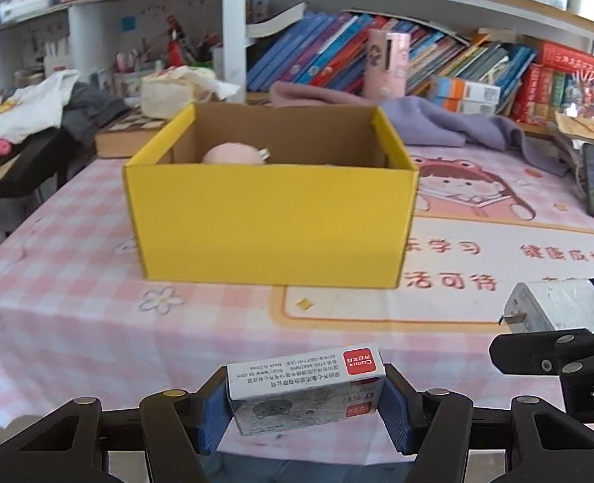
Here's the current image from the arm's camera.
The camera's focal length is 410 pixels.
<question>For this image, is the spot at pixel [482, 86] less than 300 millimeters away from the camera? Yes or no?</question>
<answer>No.</answer>
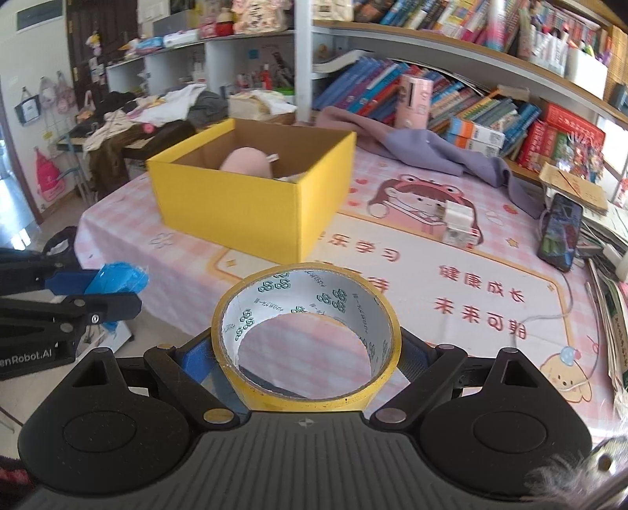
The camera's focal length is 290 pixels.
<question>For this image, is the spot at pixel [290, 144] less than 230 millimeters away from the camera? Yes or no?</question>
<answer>No.</answer>
